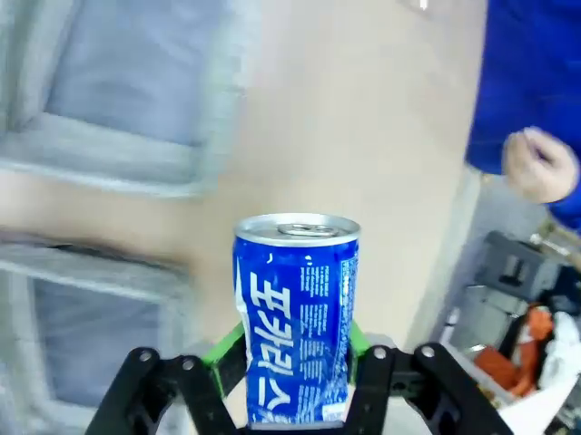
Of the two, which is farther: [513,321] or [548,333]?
[513,321]

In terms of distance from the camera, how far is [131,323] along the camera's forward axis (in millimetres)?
324

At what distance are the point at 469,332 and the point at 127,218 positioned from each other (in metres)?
2.100

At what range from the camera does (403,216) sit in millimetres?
391

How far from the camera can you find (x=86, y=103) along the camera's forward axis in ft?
0.836

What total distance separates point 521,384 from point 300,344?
5.592 ft

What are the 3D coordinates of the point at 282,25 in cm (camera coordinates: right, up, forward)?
(-0.8, 20.3, 29.1)

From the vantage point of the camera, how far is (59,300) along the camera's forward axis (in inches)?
11.51

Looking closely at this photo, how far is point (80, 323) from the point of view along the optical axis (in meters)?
0.307

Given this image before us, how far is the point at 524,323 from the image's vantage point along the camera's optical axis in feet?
3.972

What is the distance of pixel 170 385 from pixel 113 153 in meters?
0.235

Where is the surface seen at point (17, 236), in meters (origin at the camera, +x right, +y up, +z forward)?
(-0.295, -0.013, 0.265)

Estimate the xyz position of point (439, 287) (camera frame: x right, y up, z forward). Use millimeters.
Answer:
(794, -338, 1594)

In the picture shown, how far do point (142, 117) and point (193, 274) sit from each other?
0.556 feet

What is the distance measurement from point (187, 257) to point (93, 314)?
0.131 meters

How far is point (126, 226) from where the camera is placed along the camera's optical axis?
0.302 meters

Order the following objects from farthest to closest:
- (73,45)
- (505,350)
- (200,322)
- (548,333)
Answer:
(505,350) → (548,333) → (200,322) → (73,45)

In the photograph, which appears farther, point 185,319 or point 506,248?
point 506,248

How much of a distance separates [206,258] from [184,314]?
0.068m

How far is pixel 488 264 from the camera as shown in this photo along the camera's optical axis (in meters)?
1.646

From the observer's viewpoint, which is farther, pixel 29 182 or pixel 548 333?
pixel 548 333

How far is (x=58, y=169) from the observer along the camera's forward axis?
0.191m

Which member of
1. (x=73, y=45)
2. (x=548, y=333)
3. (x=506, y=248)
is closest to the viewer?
(x=73, y=45)
